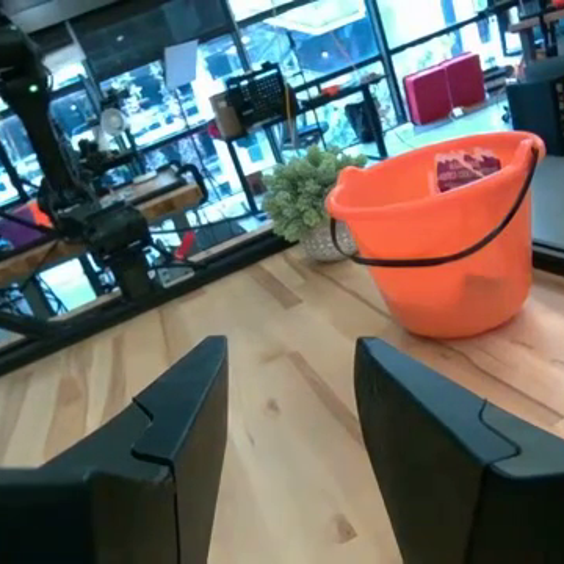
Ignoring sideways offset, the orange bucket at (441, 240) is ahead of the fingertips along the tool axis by 24.1 cm.
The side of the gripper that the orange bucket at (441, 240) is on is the right.
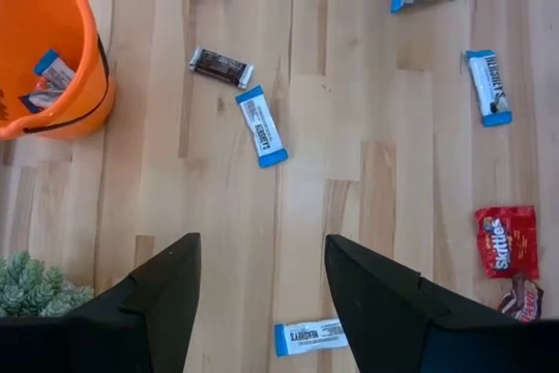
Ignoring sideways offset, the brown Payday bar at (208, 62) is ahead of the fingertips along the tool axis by 34.7 cm.
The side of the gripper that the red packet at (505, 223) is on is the right.
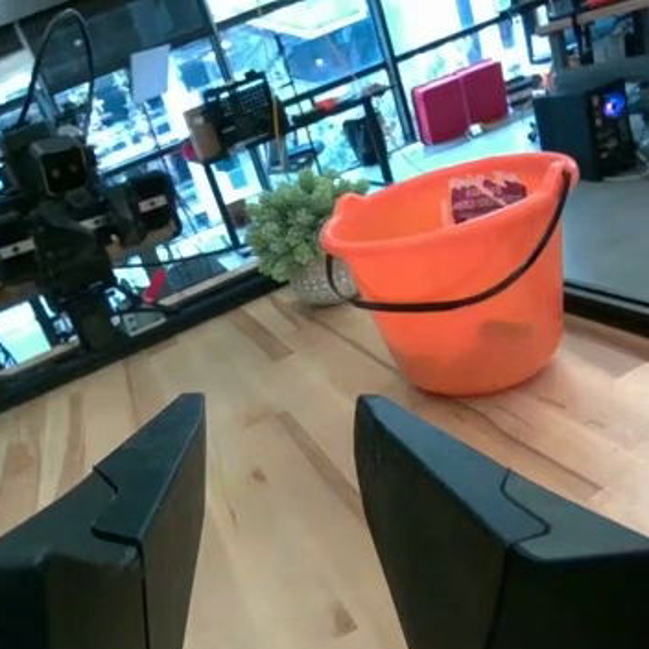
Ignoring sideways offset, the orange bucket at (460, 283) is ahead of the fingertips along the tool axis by 24.1 cm.
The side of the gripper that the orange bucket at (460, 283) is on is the right.
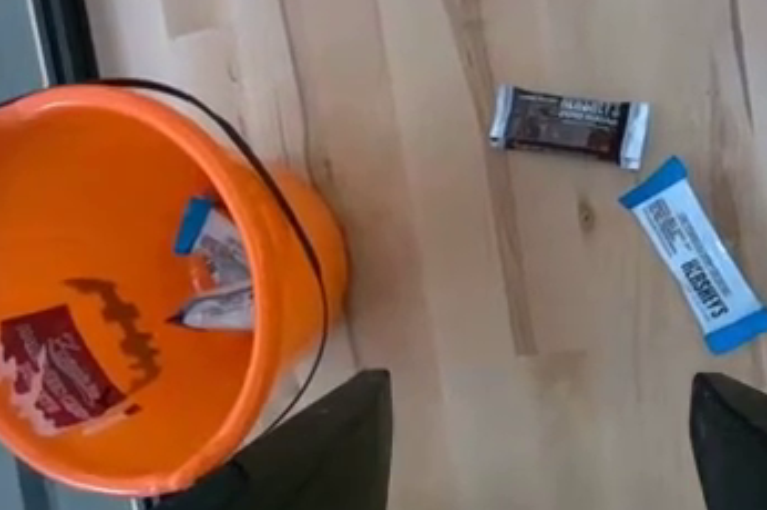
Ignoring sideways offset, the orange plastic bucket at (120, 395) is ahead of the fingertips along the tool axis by 21.4 cm.
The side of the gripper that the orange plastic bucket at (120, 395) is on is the left.
